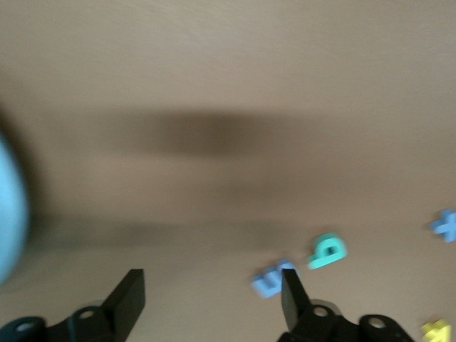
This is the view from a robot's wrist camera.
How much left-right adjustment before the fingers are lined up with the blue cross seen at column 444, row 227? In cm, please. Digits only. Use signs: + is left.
-19.5
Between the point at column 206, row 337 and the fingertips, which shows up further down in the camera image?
the point at column 206, row 337
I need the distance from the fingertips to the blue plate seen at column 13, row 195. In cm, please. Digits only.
13.9
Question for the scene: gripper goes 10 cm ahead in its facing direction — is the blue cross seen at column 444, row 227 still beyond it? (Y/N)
N
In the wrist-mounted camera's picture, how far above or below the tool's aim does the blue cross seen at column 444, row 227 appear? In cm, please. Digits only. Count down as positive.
-1.0
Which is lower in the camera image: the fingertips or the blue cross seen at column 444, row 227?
the fingertips
